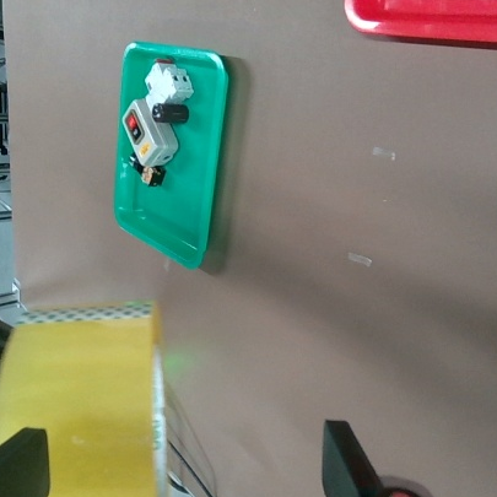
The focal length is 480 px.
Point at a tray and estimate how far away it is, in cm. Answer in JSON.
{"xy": [168, 215], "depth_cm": 83.6}
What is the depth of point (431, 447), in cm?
54.6
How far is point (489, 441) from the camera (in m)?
0.50
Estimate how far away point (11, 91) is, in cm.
129.9
